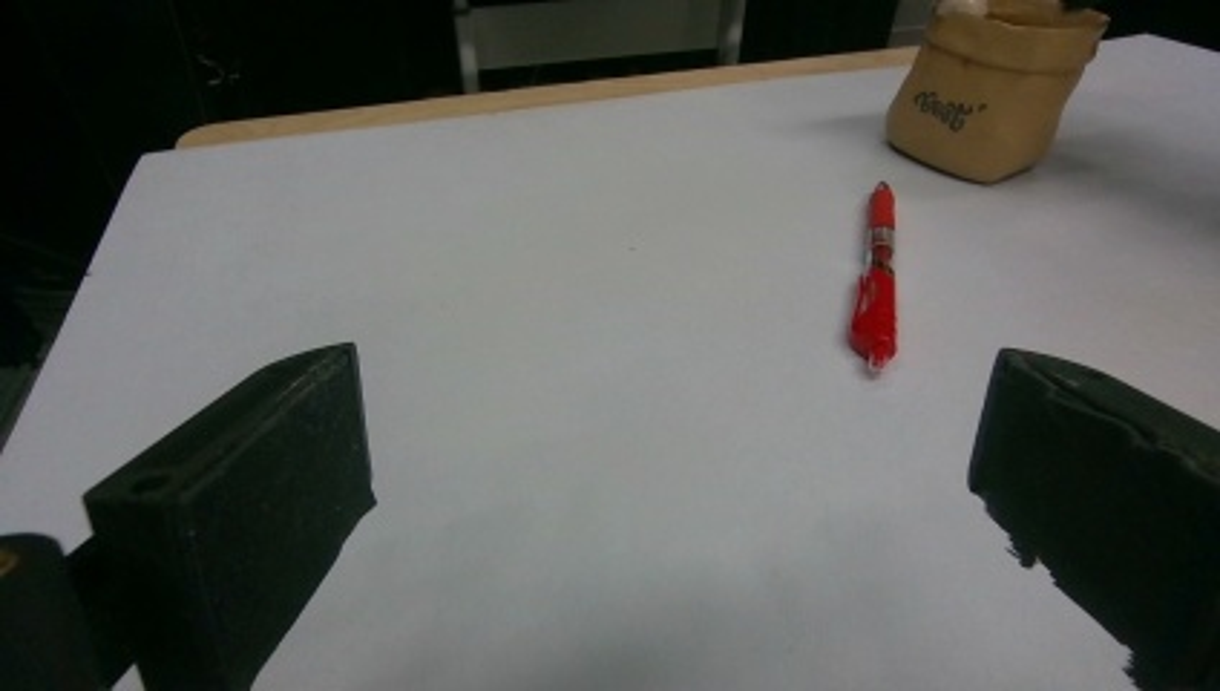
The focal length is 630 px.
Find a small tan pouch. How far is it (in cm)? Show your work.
Location: (971, 122)
Edges: (922, 46), (1060, 110)
Apparent size = sqrt((1060 - 922)^2 + (110 - 46)^2) = 152 px
True size ≈ 7.6 cm
Distance = focal length * true size / apparent size = 630 * 7.6 / 152 = 31.5 cm
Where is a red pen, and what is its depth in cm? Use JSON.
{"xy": [876, 318], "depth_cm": 22.9}
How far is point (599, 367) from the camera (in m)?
0.22
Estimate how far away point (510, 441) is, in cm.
19.6
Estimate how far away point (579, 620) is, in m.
0.15
